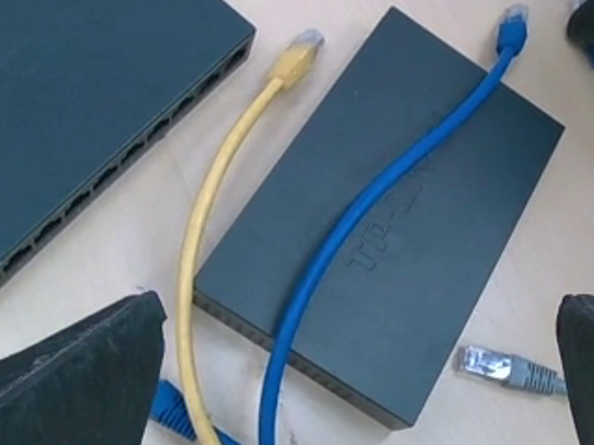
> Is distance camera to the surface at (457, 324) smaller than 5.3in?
No
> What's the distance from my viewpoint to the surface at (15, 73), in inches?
About 11in
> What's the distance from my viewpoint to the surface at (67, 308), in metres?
About 0.28m
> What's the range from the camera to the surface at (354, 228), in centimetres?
About 29cm
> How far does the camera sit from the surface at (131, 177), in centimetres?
About 30cm
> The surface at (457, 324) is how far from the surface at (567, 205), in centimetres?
About 10cm
